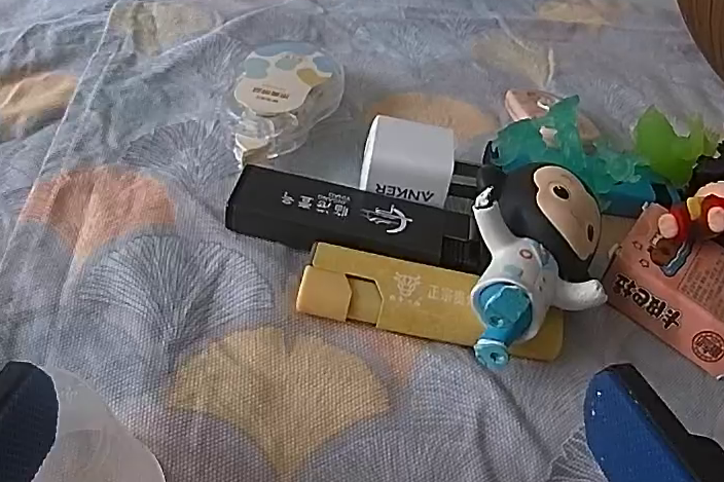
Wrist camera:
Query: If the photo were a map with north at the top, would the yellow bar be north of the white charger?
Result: no
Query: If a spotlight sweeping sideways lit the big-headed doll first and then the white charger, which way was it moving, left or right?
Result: left
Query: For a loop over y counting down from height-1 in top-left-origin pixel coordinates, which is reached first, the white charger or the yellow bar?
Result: the yellow bar
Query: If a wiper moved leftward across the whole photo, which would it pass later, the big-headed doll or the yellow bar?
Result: the yellow bar
